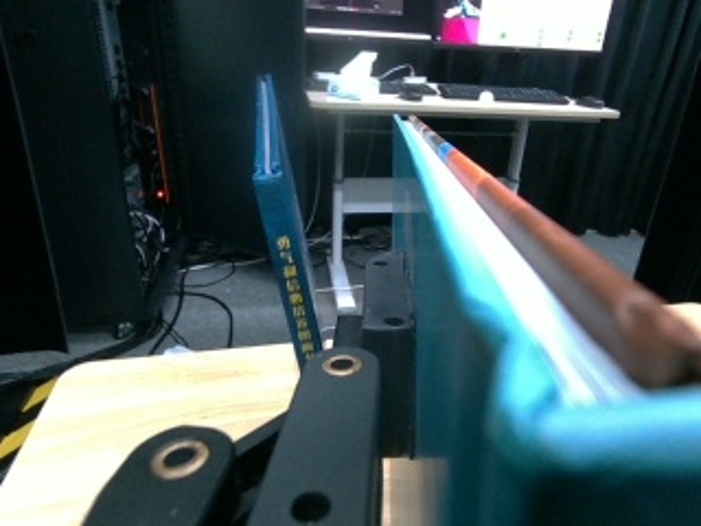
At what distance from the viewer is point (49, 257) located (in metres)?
1.219

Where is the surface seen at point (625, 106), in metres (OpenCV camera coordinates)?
(1.334, -0.760, 2.208)

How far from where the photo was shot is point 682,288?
4.686 feet

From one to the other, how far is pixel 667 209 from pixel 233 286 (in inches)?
60.46

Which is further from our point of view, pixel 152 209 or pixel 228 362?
pixel 152 209

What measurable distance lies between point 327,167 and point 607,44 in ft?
4.626

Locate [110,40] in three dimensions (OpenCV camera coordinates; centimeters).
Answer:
(-80.7, -75.2, 165.6)

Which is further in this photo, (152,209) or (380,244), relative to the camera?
(380,244)

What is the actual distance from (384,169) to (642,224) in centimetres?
159.2

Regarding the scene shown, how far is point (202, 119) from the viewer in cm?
178.8

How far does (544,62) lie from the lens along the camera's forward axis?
1988mm

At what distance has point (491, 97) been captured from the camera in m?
1.505

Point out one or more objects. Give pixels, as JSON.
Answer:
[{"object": "book", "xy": [529, 272]}]

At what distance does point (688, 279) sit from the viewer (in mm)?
1404

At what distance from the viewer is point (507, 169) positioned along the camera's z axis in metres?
2.052

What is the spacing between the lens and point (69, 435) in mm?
422

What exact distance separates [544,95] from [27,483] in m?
1.696

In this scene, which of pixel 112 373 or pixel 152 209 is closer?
pixel 112 373
